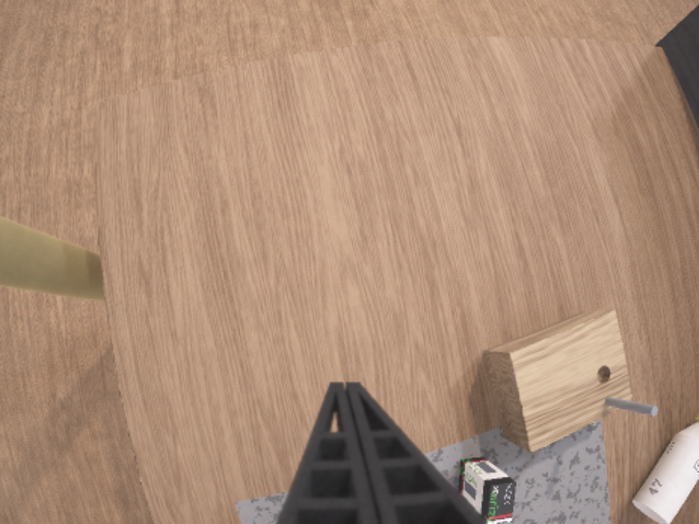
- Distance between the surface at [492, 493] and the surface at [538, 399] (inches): 3.6 inches
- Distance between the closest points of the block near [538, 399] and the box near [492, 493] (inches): 1.2 inches
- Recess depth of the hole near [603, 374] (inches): 0.4 inches
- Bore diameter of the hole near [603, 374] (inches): 0.7 inches
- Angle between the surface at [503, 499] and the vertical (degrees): 90°
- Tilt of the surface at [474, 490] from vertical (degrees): 0°
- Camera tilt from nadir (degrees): 10°
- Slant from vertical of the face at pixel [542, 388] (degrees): 90°
